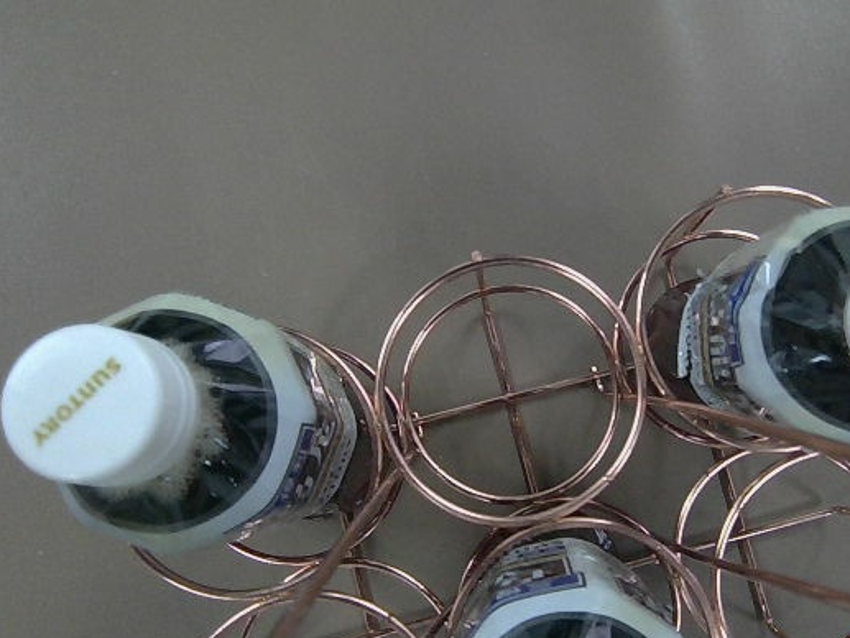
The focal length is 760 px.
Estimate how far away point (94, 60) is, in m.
0.362
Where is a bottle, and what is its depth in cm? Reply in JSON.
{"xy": [188, 425], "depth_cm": 15.6}
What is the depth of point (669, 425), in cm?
34.9
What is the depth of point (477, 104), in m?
0.365
